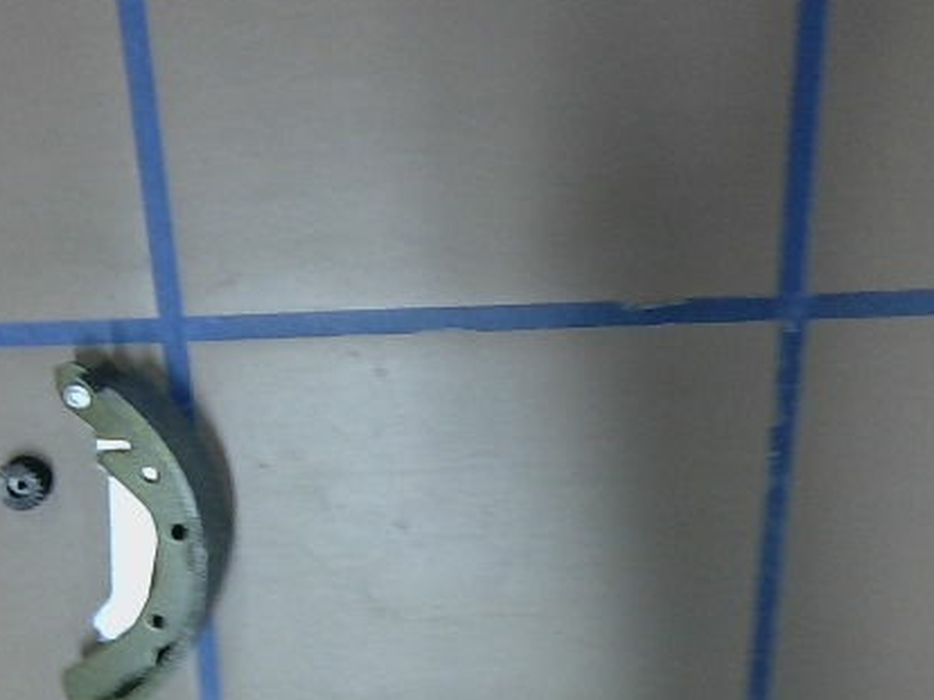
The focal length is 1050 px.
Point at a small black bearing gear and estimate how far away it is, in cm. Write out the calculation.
Position in the image: (25, 482)
Edges: (5, 501), (44, 461)
Size in the image = sqrt((44 - 5)^2 + (501 - 461)^2) = 56 px
Real size ≈ 2.5 cm
Depth = focal length * real size / size in the image = 1050 * 2.5 / 56 = 46.9 cm
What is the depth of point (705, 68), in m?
0.409
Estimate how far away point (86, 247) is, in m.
0.444
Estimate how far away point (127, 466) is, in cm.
44.3
